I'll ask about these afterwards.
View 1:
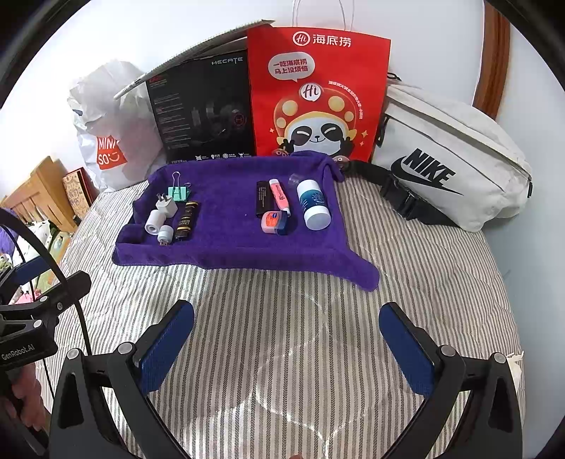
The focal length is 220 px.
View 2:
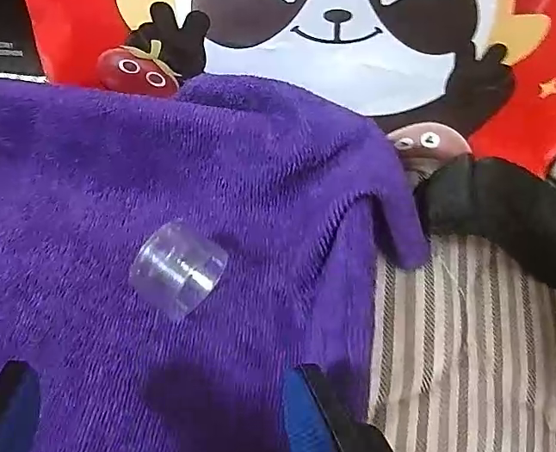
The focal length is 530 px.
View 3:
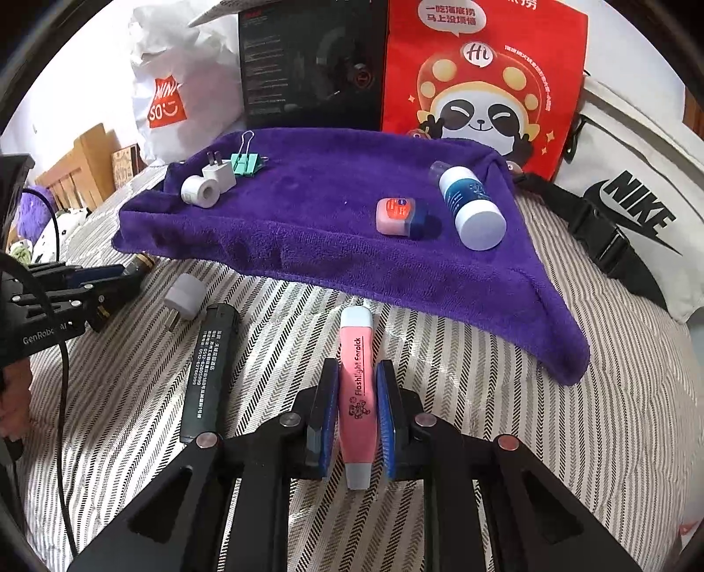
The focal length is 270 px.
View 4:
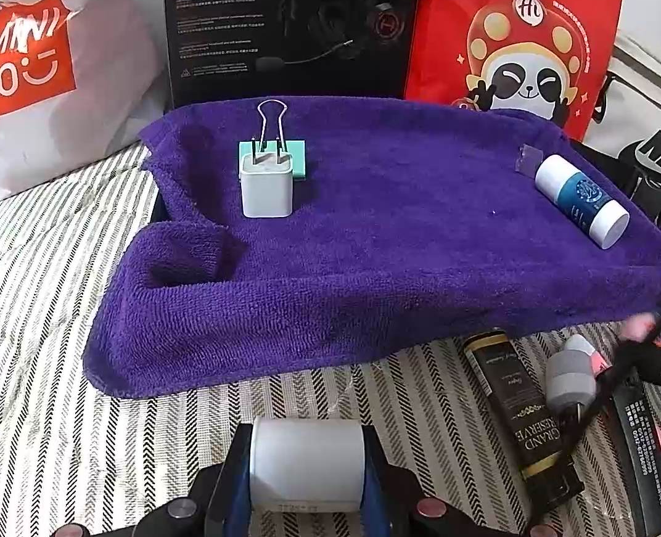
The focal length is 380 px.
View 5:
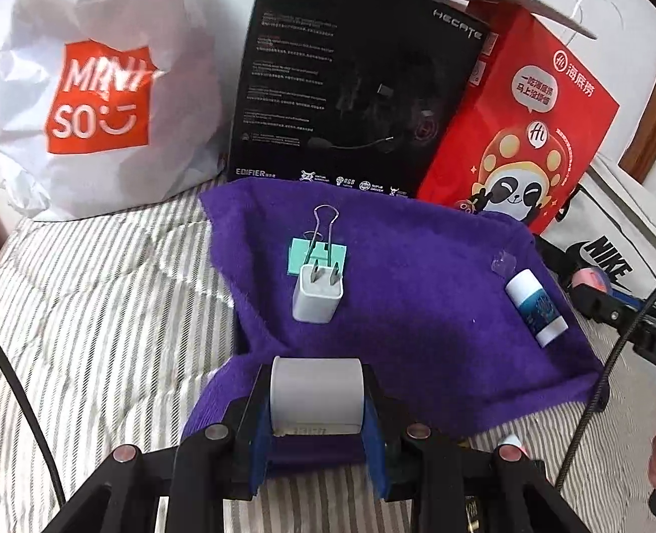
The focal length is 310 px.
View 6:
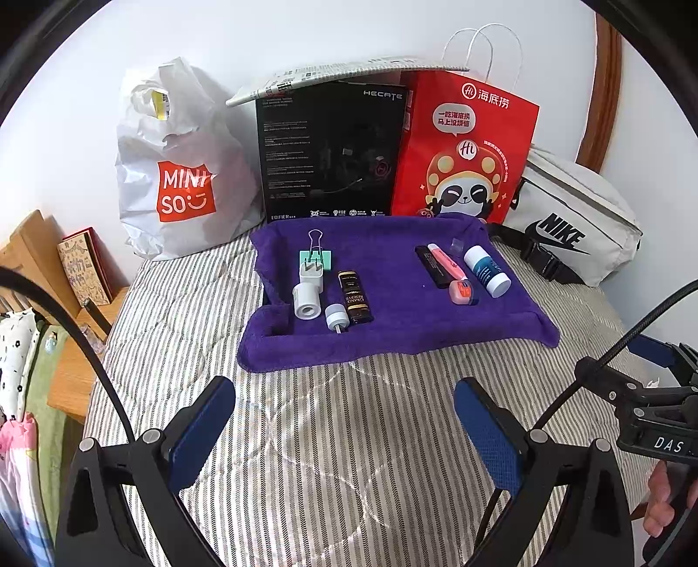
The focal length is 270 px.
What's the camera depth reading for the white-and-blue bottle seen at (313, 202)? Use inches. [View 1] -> 11.5 inches
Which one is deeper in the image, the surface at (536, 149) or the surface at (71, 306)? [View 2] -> The surface at (536, 149)
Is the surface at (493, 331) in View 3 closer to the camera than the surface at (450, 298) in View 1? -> Yes
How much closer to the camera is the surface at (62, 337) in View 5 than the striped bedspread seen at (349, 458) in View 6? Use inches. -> 2.4 inches
